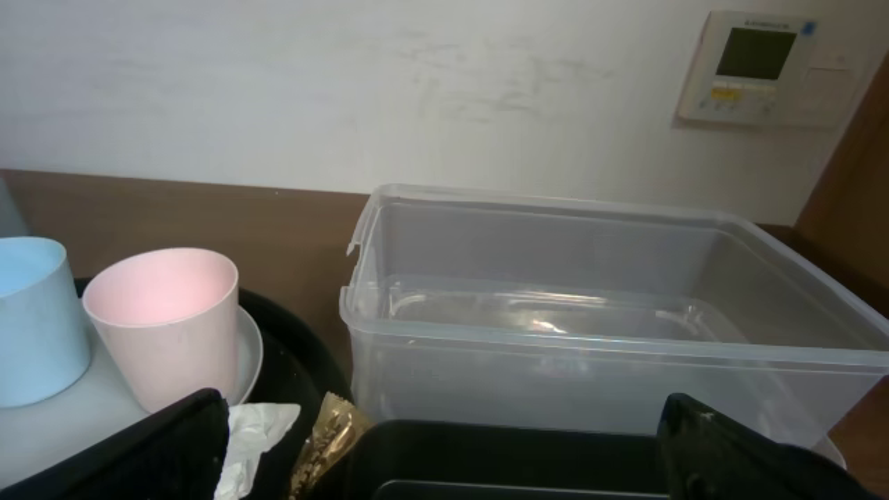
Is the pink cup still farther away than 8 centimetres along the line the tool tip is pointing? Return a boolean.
true
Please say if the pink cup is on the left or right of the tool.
left
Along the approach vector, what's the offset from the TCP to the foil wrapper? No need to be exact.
around 13 centimetres
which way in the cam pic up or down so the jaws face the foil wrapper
down
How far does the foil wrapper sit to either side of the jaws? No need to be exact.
6 centimetres to the left
